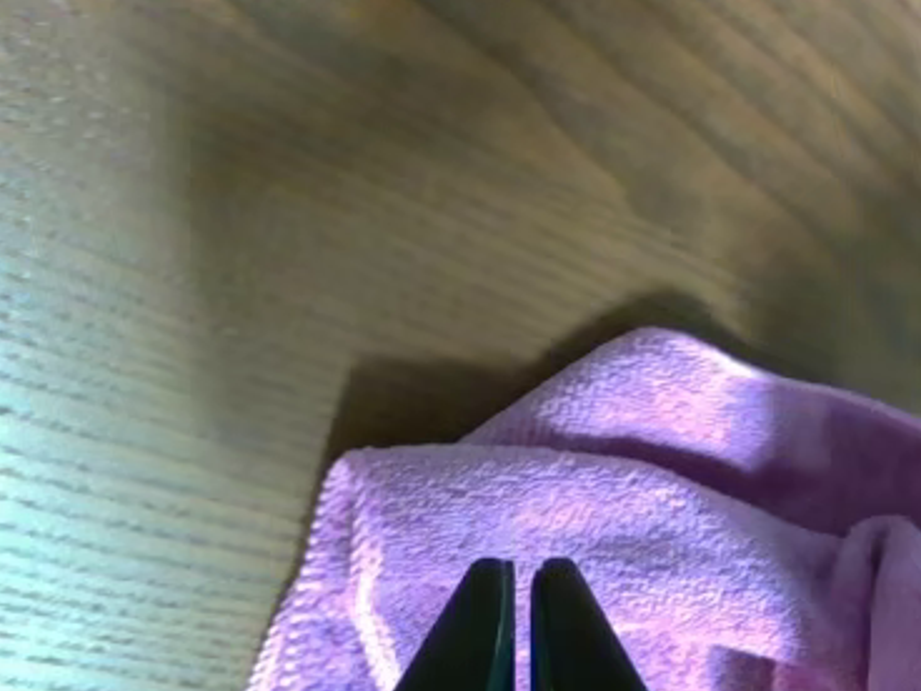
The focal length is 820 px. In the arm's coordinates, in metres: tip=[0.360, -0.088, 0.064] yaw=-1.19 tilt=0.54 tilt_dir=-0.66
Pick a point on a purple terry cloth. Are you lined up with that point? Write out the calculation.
Purple terry cloth: at (874, 599)
Where the gripper would land: (339, 414)
Offset right in the image ≈ 0.107 m
Offset up in the image ≈ -0.046 m
Image right, in the arm's axes = (cos(yaw), sin(yaw)) = (cos(-1.19), sin(-1.19)) = (0.372, -0.928)
Image up, in the arm's axes = (-sin(yaw), cos(yaw)) = (0.928, 0.372)
Move = offset right * image right + offset up * image up = 0.107 * (0.372, -0.928) + (-0.046) * (0.928, 0.372) = (-0.003, -0.116) m
Target = tip + move = (0.360, -0.088) + (-0.003, -0.116) = (0.357, -0.204) m
Distance to move = sqrt((-0.003)^2 + (-0.116)^2) = 0.116 m
Lined up (within 0.02 m)? 0.116 >= 0.02, so no
